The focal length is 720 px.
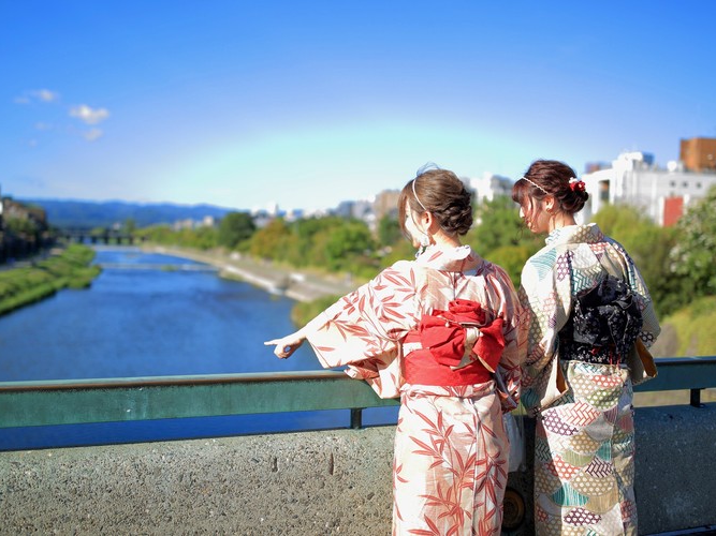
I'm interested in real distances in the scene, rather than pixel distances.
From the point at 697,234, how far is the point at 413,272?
20.8m

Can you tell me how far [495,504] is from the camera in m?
2.03

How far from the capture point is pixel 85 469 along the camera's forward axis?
2072 millimetres

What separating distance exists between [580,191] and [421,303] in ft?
2.17

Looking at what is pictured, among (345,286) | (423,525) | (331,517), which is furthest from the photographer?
(345,286)

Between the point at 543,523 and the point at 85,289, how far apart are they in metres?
68.6

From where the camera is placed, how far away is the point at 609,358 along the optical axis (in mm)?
2190

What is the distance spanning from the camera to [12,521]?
201 cm

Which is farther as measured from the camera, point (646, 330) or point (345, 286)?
point (345, 286)

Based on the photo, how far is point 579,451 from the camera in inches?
85.1

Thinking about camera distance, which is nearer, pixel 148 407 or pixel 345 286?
pixel 148 407

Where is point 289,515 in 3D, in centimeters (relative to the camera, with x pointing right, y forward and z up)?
(-22, 226, -78)

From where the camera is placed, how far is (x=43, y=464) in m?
2.04

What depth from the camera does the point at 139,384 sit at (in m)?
2.13

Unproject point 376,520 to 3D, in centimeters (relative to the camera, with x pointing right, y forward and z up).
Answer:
(6, 238, -84)

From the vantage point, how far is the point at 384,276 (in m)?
2.02

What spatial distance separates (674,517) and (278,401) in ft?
5.33

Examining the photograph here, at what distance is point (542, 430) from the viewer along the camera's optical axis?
7.29ft

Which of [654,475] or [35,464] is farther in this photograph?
[654,475]

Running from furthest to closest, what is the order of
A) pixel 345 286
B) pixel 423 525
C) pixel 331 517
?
1. pixel 345 286
2. pixel 331 517
3. pixel 423 525

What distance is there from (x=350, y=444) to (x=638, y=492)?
45.3 inches

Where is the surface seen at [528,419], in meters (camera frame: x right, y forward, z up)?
(0.59, 2.46, -0.52)

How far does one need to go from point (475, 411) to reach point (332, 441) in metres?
0.57
